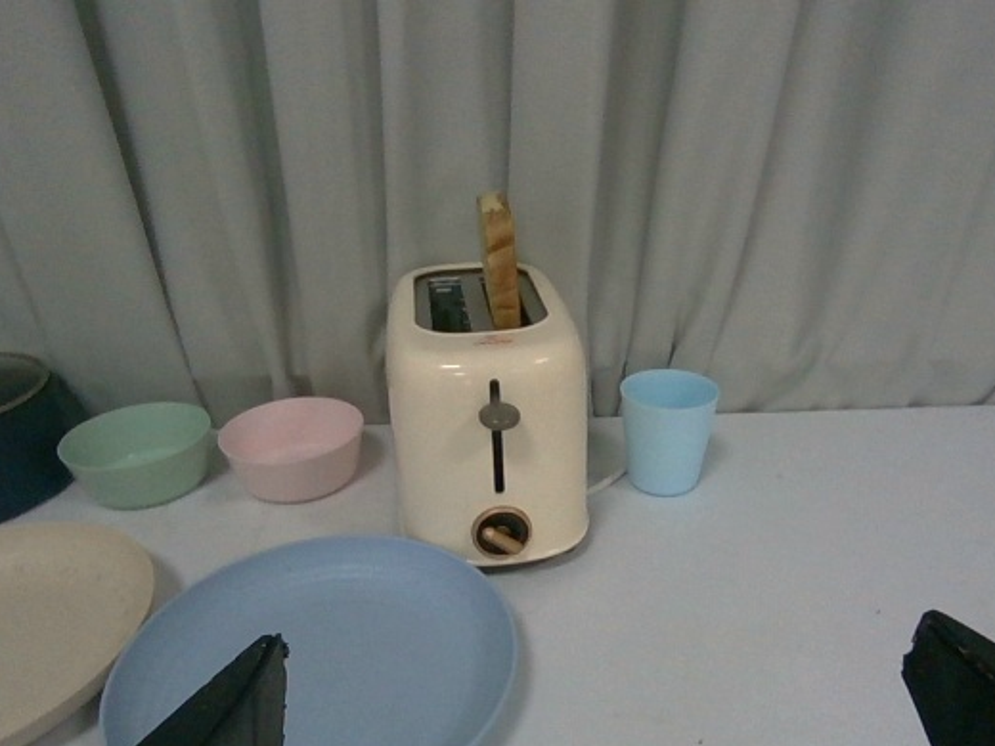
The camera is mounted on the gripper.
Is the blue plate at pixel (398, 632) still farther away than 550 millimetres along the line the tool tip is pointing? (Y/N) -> N
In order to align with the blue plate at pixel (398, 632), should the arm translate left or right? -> Left
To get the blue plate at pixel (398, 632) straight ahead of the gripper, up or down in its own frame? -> Down
